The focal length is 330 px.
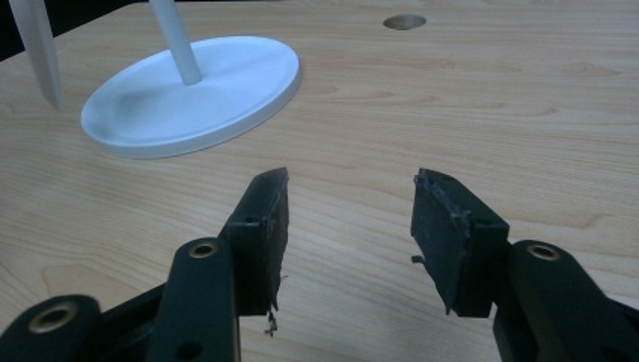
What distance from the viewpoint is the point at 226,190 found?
21.8 centimetres

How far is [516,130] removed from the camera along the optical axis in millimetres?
224

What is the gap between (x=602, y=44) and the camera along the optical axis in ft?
0.960

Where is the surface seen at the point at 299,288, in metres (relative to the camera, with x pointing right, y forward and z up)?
(-0.010, 0.161, -0.053)

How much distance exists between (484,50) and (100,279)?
0.359 metres

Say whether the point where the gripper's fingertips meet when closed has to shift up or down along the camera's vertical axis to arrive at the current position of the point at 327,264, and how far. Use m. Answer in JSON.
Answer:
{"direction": "down", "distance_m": 0.037}

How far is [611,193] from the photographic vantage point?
0.178 metres

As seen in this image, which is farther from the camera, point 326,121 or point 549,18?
point 549,18

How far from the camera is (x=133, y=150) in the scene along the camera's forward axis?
0.828ft

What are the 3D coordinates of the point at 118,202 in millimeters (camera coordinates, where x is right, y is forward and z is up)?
(-137, 222, -15)

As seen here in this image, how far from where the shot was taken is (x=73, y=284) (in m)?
0.179

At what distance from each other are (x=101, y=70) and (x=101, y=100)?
12.2cm

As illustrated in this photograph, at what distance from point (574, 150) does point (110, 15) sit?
2.321 feet

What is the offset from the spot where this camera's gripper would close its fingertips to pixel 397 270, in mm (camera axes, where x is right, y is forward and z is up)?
(30, 49, -38)

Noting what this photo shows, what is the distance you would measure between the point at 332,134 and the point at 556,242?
152 millimetres

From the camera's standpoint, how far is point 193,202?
0.213 metres

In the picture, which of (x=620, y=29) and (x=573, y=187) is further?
(x=620, y=29)

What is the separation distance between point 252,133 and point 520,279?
22.6cm

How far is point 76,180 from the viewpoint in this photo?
24.7cm

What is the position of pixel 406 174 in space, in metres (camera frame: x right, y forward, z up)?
(0.055, 0.208, 0.004)

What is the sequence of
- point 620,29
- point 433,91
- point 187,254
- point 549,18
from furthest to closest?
point 549,18, point 620,29, point 433,91, point 187,254

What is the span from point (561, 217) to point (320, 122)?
168mm

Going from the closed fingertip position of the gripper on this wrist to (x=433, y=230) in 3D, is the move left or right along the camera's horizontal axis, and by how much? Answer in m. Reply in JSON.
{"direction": "right", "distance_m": 0.022}

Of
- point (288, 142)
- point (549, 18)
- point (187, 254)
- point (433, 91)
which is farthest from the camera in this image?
point (549, 18)

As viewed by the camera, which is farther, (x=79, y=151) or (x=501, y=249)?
(x=79, y=151)

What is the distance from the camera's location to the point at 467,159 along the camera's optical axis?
210mm

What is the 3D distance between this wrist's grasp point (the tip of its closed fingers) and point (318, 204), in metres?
0.087
